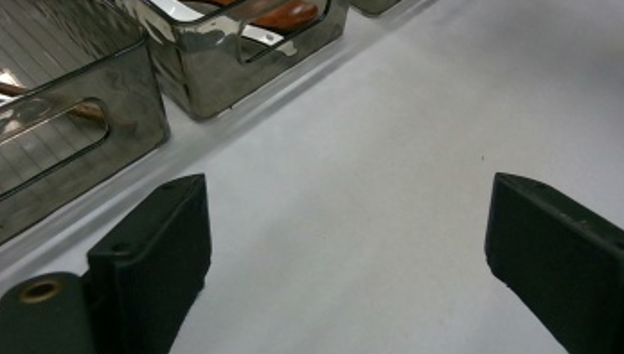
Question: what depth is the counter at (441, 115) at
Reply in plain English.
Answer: The distance between the lens and the counter at (441, 115) is 284 millimeters.

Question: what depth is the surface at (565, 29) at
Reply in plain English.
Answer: The distance between the lens and the surface at (565, 29) is 365 millimeters.

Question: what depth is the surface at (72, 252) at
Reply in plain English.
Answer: The distance between the lens and the surface at (72, 252) is 202 millimeters.

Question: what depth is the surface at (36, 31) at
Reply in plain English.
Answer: The distance between the lens and the surface at (36, 31) is 282 millimeters.

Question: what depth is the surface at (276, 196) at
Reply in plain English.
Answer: The distance between the lens and the surface at (276, 196) is 233 millimeters.

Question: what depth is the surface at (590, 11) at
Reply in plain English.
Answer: The distance between the lens and the surface at (590, 11) is 388 millimeters.

